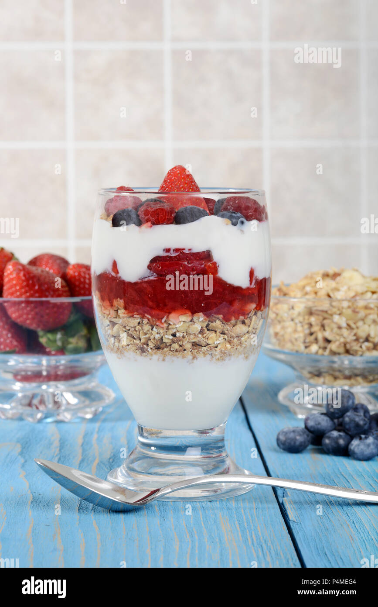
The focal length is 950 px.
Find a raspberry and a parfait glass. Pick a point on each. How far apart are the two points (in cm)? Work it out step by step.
Raspberry: pixel (246, 208), depth ≈ 45.5 cm
Parfait glass: pixel (182, 324), depth ≈ 44.5 cm
Difference across the image ≈ 6.3 cm
Depth difference = 45.5 − 44.5 = 1.0 cm
Total distance = √(difference across the image² + depth difference²) = √(6.3² + 1.0²) = 6.4 cm
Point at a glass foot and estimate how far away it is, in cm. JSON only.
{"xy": [179, 463], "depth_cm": 45.9}
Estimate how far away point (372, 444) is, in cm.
49.7
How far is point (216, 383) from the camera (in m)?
0.460
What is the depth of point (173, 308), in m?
0.443
